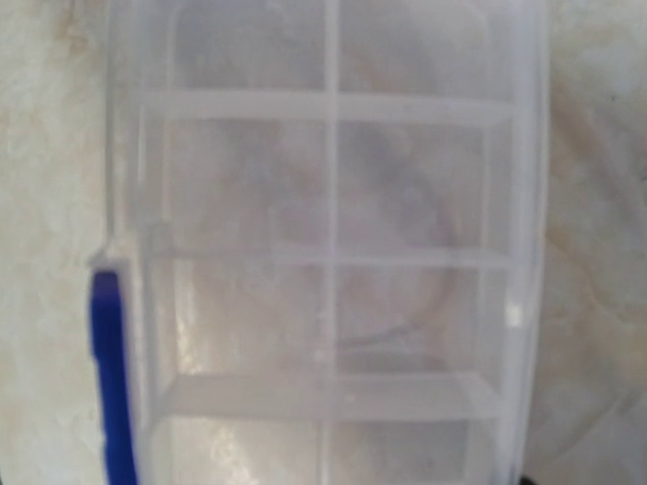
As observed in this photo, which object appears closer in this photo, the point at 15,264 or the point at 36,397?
the point at 36,397

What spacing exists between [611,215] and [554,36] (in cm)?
8.5

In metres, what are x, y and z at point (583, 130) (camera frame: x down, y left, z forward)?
(-0.045, -0.105, 0.189)

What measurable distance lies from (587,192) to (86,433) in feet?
0.726

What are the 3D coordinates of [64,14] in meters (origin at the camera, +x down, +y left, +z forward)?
(-0.138, 0.154, 0.278)

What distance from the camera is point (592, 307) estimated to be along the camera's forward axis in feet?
0.556

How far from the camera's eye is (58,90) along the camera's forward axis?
258mm

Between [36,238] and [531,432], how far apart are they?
0.229m

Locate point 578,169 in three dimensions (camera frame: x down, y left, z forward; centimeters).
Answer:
(-2.8, -10.0, 18.5)

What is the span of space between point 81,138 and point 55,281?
0.073 m

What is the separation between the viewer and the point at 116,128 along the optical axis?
0.787 feet

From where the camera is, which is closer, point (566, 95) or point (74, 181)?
point (566, 95)

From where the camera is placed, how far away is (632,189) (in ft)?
0.585

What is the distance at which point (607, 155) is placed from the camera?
0.605 ft

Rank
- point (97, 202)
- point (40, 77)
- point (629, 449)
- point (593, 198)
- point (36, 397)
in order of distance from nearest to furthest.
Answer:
point (629, 449) → point (593, 198) → point (36, 397) → point (97, 202) → point (40, 77)

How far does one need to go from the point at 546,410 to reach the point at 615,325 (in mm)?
39

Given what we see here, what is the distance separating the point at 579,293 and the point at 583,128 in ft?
0.220

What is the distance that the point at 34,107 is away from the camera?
25.8cm

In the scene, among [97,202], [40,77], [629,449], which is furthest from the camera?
[40,77]

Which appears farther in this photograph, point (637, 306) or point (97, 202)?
point (97, 202)

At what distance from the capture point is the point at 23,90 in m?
0.265

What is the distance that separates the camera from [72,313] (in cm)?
21.4

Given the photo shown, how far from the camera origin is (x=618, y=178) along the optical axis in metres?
0.181
